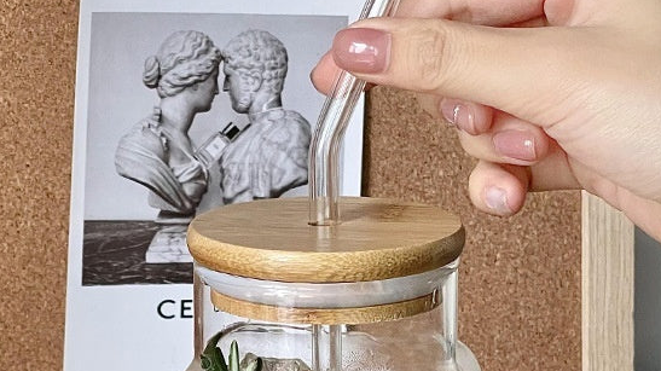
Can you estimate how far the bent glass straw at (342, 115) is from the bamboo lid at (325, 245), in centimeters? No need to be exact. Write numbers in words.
Six centimetres.
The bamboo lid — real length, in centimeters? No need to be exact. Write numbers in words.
Seven centimetres.
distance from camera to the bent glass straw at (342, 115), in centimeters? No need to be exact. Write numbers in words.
Fifty-six centimetres.
